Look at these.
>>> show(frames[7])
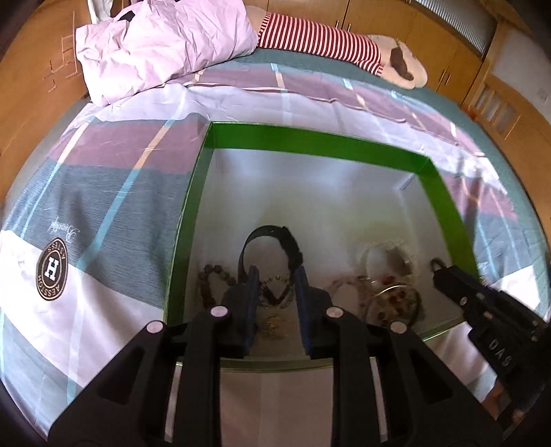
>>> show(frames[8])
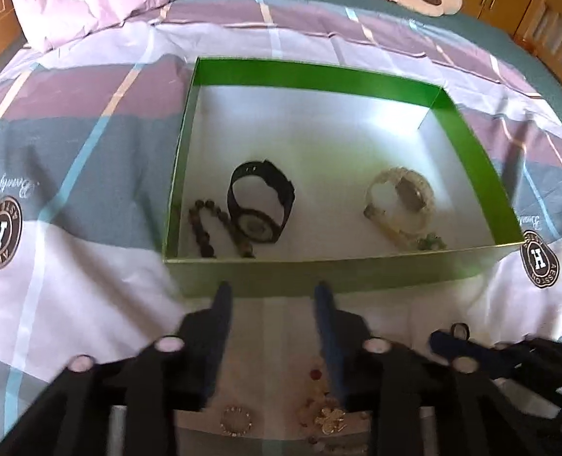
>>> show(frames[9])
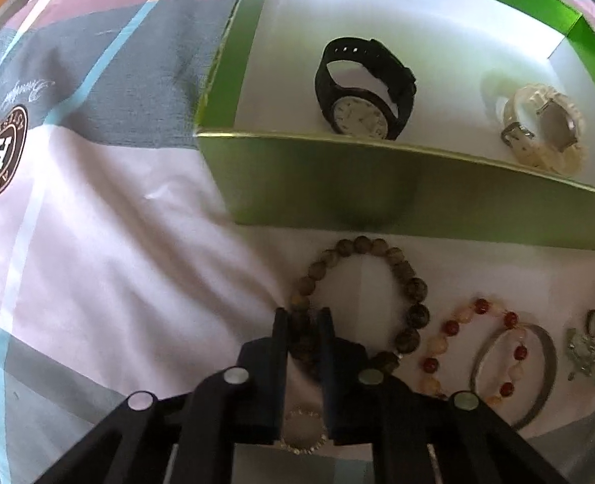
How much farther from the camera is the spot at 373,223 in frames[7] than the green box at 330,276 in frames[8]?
2.0 inches
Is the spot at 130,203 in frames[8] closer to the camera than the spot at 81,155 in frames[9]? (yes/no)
no
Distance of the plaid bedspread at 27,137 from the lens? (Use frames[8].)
roughly 10.1 inches
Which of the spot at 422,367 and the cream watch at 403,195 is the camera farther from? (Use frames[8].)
the cream watch at 403,195
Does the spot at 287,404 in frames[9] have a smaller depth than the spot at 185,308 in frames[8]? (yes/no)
yes
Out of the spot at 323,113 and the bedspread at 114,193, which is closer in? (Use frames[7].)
the bedspread at 114,193
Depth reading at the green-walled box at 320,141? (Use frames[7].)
roughly 8.3 inches
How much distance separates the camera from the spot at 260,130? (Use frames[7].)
roughly 7.8 inches
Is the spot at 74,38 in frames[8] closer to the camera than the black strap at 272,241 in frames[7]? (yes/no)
no
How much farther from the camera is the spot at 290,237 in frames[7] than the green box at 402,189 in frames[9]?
3.9 inches
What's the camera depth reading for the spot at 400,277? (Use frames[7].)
roughly 7.3 inches
